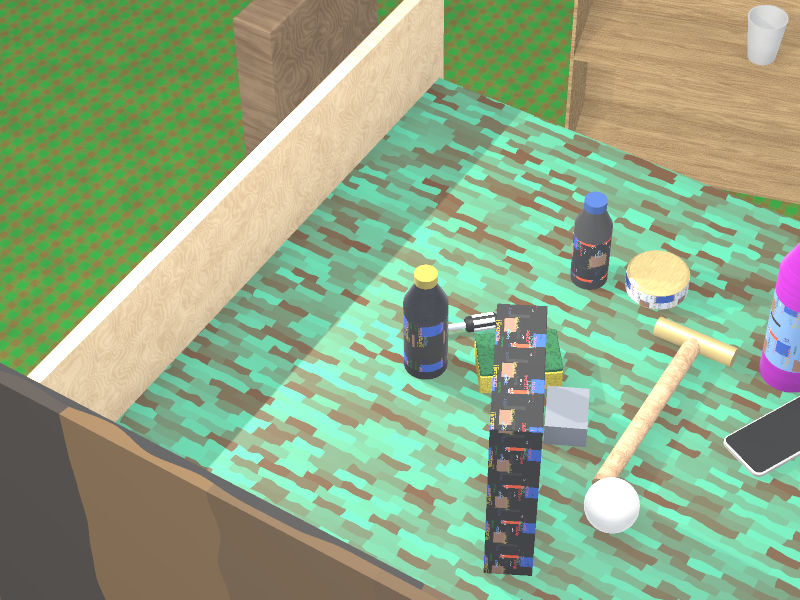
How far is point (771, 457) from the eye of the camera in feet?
7.41

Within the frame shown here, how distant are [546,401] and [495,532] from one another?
251 millimetres

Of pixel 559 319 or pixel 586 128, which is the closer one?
pixel 559 319

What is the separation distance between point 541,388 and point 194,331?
596 millimetres

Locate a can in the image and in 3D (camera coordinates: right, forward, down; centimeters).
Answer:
(657,279), at (34.4, 242.9, -2.7)

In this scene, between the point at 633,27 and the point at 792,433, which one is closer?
the point at 792,433

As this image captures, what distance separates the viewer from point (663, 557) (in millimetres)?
2167

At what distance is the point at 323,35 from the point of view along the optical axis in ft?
11.41

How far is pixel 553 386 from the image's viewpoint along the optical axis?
2303mm

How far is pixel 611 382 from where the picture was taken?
2353 millimetres

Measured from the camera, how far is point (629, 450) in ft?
7.38

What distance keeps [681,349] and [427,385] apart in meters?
0.33

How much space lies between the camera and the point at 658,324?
238.8 centimetres

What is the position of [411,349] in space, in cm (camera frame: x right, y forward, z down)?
(1.5, 232.6, 6.3)

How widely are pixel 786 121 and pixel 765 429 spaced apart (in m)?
1.81

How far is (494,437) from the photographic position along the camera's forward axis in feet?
6.44

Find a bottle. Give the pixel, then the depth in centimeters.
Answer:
(592, 243), 239.9 centimeters

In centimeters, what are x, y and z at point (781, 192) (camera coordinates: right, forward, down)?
(81.8, 389.5, -23.0)
